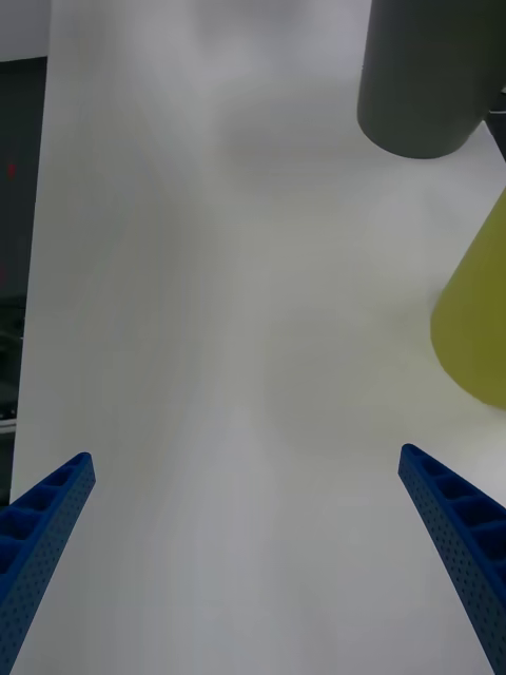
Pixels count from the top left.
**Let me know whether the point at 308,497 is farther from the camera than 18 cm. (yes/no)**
Yes.

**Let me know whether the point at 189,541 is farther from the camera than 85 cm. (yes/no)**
No.

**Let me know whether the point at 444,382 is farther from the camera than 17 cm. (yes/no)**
Yes.

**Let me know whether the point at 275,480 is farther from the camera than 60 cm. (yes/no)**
No.

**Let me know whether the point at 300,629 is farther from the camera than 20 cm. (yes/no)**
Yes.

